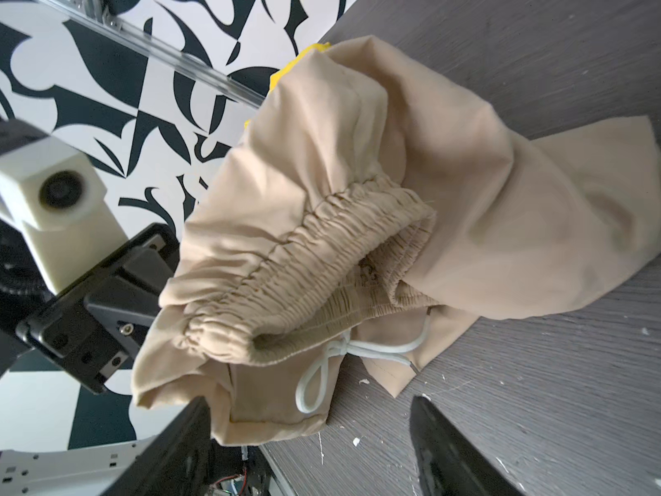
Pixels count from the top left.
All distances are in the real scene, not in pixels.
Question: how far between the point at (x=615, y=17) and the point at (x=286, y=158)
Answer: My estimate is 23.6cm.

Question: What distance is the point at (x=289, y=146) from the camera at?
Answer: It's about 14.2cm away.

Question: I'm trying to figure out if the point at (x=286, y=158) or the point at (x=615, y=17) is closer to the camera. Which?
Answer: the point at (x=286, y=158)

Question: Does the point at (x=67, y=254) or the point at (x=18, y=30) sit farther from the camera?
Answer: The farther one is the point at (x=18, y=30).

Question: If I'm looking through this camera, how far away is the point at (x=284, y=252)?
Answer: It's roughly 13.0cm from the lens.

